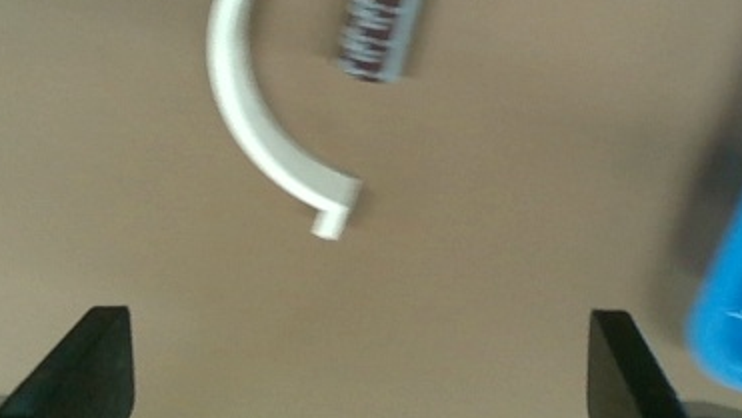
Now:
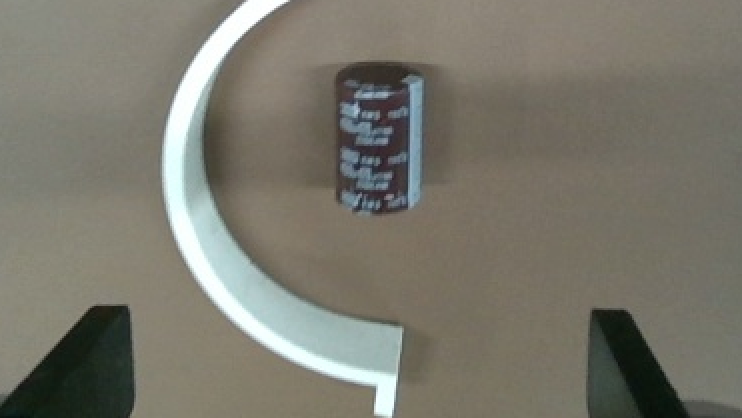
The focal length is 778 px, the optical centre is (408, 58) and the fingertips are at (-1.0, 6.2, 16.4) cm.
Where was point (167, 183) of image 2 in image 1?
[217, 18]
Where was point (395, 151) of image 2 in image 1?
[388, 37]
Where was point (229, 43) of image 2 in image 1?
out of view
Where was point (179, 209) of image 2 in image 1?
[221, 42]
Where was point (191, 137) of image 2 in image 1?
out of view
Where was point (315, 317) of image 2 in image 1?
[295, 154]
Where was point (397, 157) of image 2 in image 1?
[388, 42]
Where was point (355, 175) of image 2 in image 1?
[352, 47]
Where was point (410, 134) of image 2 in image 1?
[402, 29]
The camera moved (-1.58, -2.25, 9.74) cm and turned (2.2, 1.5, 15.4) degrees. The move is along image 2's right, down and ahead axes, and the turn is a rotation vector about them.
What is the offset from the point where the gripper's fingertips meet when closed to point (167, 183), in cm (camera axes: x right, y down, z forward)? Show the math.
Match in image 1: (217, 18)
Lens distortion: small
Without the rotation = (217, 18) rotated by (-2.2, -1.5, -15.4) degrees = (196, 103)
Parallax in y = 103 - 183 = -80 px
Pixels from centre = 103 - 58 = 45 px
Depth = (focal length × move down - pixels from centre × move ahead) / parallax = (778 × (-2.25) - 45 × 9.74) / (-80) = (-1750.5 - 438.3) / (-80) = -2188.8 / (-80) = 27.4 cm
Right of the camera = (x - centre x) × depth / focal length = (167 - 408) × 27.4 / 778 = -8.5 cm
Down from the camera = (y - centre y) × depth / focal length = (183 - 58) × 27.4 / 778 = 4.4 cm
Offset = (right, down, depth) - fingertips = (-8.5, 4.4, 27.4) - (-1.0, 6.2, 16.4) = (-7.5, -1.8, 11.0) cm
Between the fingers? no
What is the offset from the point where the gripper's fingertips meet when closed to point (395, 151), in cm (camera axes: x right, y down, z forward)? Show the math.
Match in image 1: (388, 37)
Lens distortion: small
Without the rotation = (388, 37) rotated by (-2.2, -1.5, -15.4) degrees = (367, 75)
Parallax in y = 75 - 151 = -76 px
Pixels from centre = 75 - 58 = 17 px
Depth = (focal length × move down - pixels from centre × move ahead) / parallax = (778 × (-2.25) - 17 × 9.74) / (-76) = (-1750.5 - 165.58) / (-76) = -1916.08 / (-76) = 25.2 cm
Right of the camera = (x - centre x) × depth / focal length = (395 - 408) × 25.2 / 778 = -0.4 cm
Down from the camera = (y - centre y) × depth / focal length = (151 - 58) × 25.2 / 778 = 3.0 cm
Offset = (right, down, depth) - fingertips = (-0.4, 3.0, 25.2) - (-1.0, 6.2, 16.4) = (0.6, -3.2, 8.8) cm
Between the fingers? no
